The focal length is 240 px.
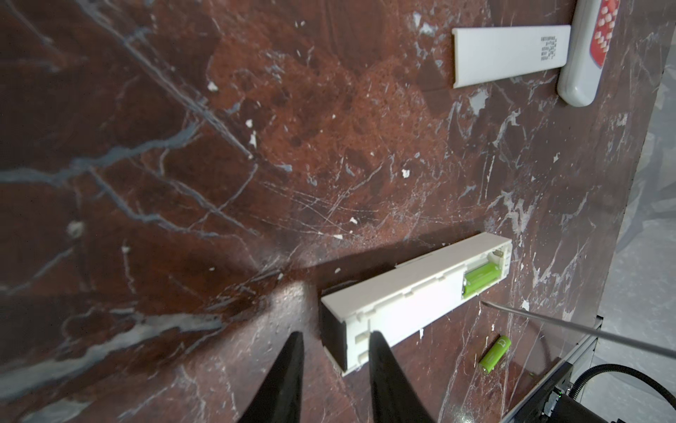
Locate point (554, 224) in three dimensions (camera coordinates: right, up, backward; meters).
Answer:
(0.256, -0.015, -0.278)

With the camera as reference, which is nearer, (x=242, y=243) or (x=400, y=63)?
(x=242, y=243)

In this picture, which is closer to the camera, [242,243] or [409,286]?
[242,243]

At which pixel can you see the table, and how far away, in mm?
(219, 146), 86 mm

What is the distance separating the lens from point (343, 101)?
0.356ft

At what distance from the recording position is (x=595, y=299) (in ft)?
1.559

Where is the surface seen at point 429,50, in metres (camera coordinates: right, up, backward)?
(0.051, 0.082, -0.130)

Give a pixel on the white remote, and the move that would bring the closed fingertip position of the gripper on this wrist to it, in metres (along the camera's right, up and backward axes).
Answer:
(402, 296), offset (0.034, 0.010, -0.026)

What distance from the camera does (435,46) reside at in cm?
13.2

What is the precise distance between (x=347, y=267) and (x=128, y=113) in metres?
0.105

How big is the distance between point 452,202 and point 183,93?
161 millimetres

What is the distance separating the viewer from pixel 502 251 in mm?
171

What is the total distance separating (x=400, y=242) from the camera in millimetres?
146

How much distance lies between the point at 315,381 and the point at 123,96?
0.471ft

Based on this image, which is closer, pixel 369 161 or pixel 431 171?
pixel 369 161

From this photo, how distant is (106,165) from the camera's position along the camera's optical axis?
0.072 metres

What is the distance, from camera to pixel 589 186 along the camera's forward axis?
1.059 feet

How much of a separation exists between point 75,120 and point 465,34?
17.8 centimetres

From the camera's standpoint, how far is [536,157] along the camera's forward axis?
22.1 cm
